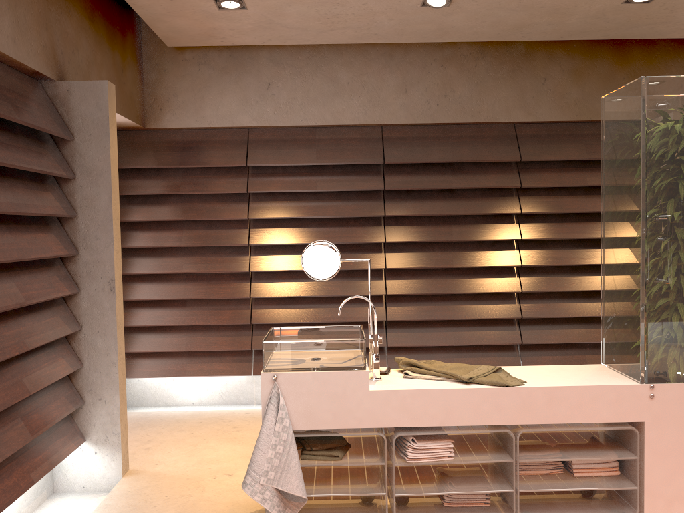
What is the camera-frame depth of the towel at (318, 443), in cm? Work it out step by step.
Edges: (297, 443), (347, 442)
Real size parallel to the image plane ~ 21.4 cm
Size in the image = sqrt((347 - 297)**2 + (443 - 442)**2) = 50 px
Focal length ~ 590 px
Depth = focal length * real size / size in the image = 590 * 21.4 / 50 = 252.5 cm
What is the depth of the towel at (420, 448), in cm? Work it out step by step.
Edges: (396, 449), (454, 447)
Real size parallel to the image plane ~ 23.8 cm
Size in the image = sqrt((454 - 396)**2 + (449 - 447)**2) = 58 px
Depth = focal length * real size / size in the image = 590 * 23.8 / 58 = 242.1 cm
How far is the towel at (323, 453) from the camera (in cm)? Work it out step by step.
Edges: (300, 456), (348, 450)
Real size parallel to the image plane ~ 20.0 cm
Size in the image = sqrt((348 - 300)**2 + (456 - 450)**2) = 48 px
Depth = focal length * real size / size in the image = 590 * 20.0 / 48 = 245.8 cm
